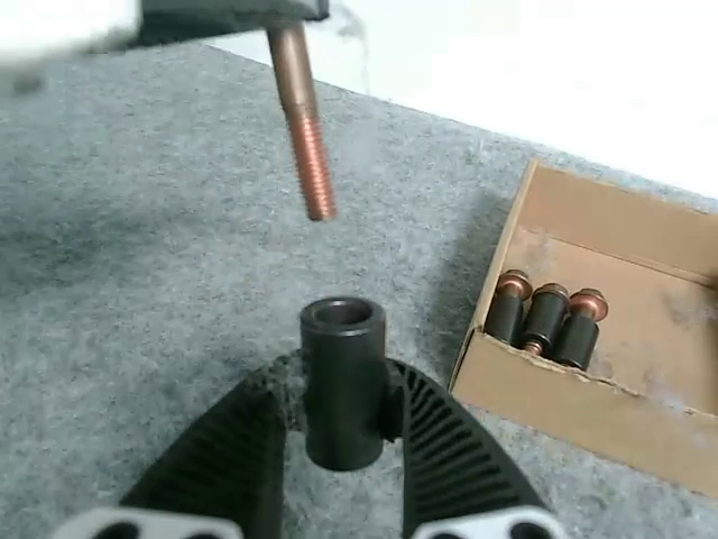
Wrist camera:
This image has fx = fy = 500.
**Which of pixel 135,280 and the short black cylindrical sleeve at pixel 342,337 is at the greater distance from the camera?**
It would be pixel 135,280.

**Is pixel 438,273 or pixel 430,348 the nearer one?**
Pixel 430,348 is closer.

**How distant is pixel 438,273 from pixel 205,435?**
Straight line: 22.4 centimetres.

